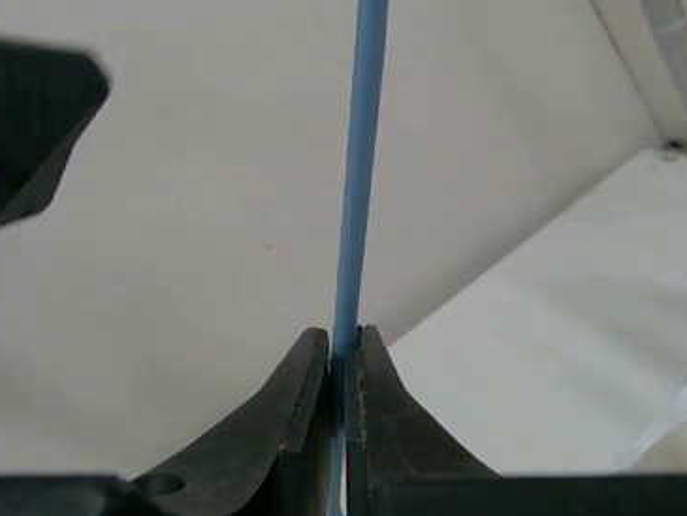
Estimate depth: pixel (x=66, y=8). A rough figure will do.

about 29in

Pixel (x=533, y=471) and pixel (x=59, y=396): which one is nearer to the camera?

pixel (x=533, y=471)

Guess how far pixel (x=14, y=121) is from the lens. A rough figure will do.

about 8in

